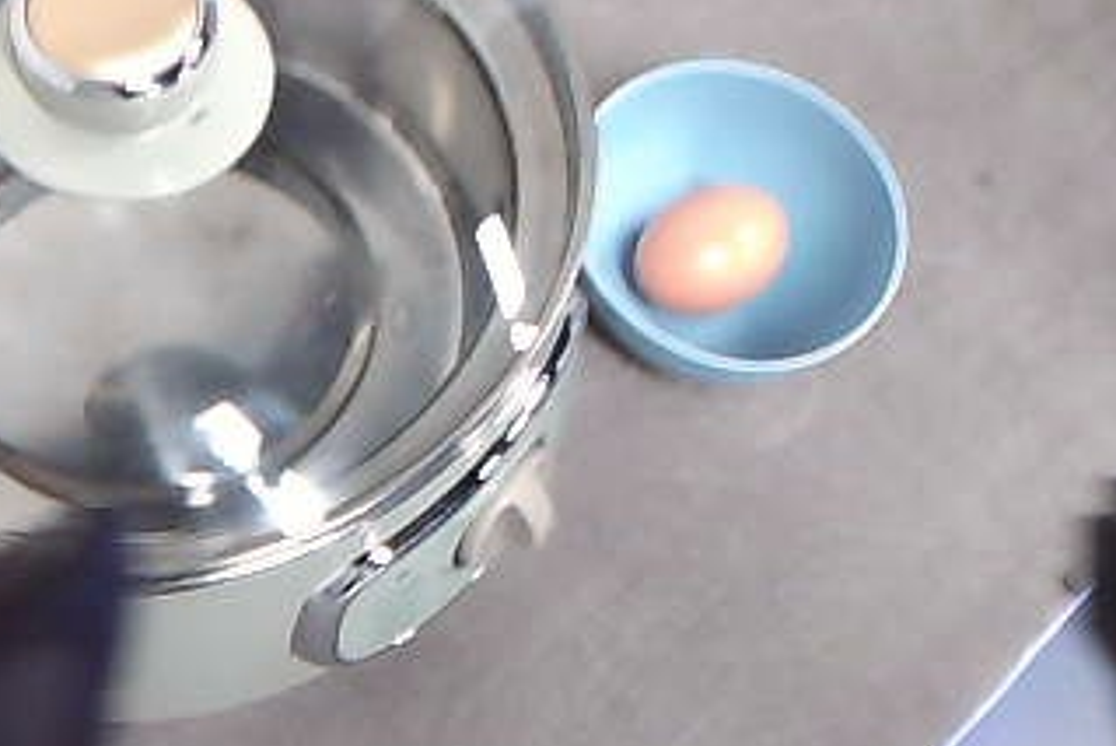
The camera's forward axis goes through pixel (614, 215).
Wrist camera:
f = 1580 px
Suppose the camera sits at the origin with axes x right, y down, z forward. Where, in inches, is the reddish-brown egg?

(1.3, 0.4, 21.2)

